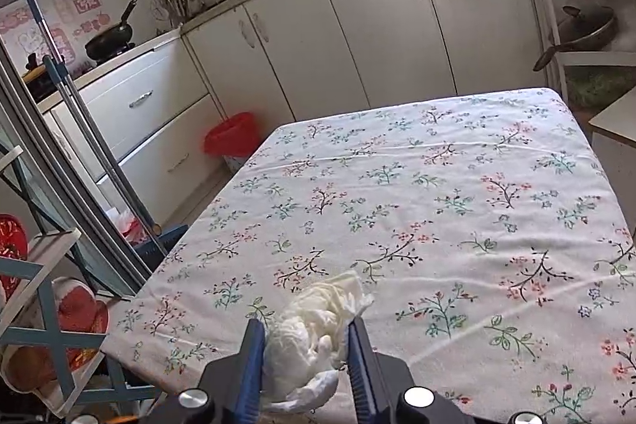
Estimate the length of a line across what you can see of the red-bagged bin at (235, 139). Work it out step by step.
True span ~ 23.7 cm
Opposite edges: (218, 156), (254, 116)
Span in pixels = sqrt((254 - 218)**2 + (156 - 116)**2) = 54 px
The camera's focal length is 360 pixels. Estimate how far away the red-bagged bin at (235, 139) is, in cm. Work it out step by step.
Depth = focal length * true span / span in pixels = 360 * 23.7 / 54 = 158.0 cm
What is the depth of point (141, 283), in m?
0.79
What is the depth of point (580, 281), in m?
0.20
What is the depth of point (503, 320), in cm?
20.5
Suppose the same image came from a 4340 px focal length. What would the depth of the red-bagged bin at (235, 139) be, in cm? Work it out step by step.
Depth = focal length * true span / span in pixels = 4340 * 23.7 / 54 = 1904.8 cm
